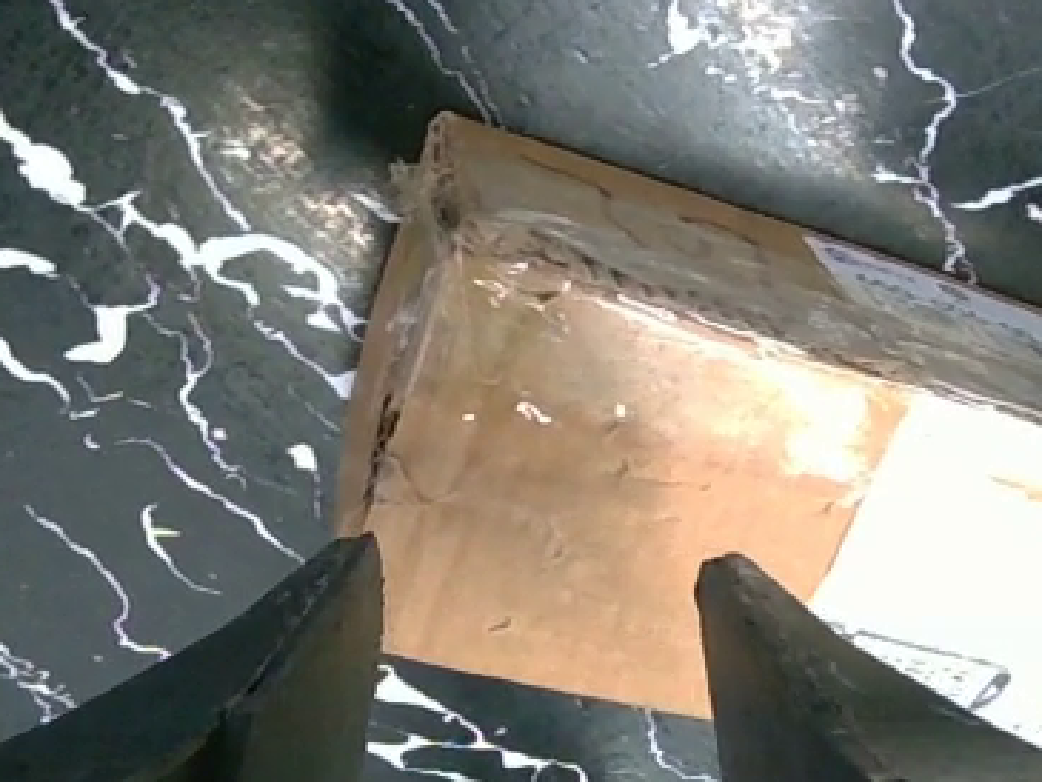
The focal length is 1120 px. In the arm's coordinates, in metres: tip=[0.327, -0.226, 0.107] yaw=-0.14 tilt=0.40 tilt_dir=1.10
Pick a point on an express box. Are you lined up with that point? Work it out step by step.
Express box: at (615, 440)
Going straight down, the gripper lands at: (531, 495)
Offset right in the image ≈ 0.013 m
Offset up in the image ≈ 0.009 m
Image right, in the arm's axes = (cos(yaw), sin(yaw)) = (cos(-0.14), sin(-0.14)) = (0.990, -0.140)
Image up, in the arm's axes = (-sin(yaw), cos(yaw)) = (0.140, 0.990)
Move = offset right · image right + offset up · image up = 0.013 · (0.990, -0.140) + 0.009 · (0.140, 0.990) = (0.014, 0.007) m
Goal = tip + move = (0.327, -0.226) + (0.014, 0.007) = (0.341, -0.219) m
Length of the move = √(0.014² + 0.007²) = 0.016 m
Lined up (within 0.02 m)? 0.016 < 0.02, so yes
